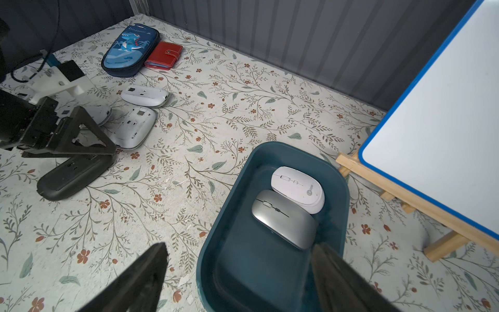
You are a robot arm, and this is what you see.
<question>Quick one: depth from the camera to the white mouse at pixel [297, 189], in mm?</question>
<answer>about 300 mm</answer>
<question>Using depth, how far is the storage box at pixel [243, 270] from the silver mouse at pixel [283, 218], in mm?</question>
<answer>about 94 mm</answer>
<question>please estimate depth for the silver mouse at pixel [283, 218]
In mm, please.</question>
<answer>about 278 mm</answer>
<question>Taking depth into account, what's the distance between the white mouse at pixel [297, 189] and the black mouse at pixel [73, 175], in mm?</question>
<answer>about 389 mm</answer>
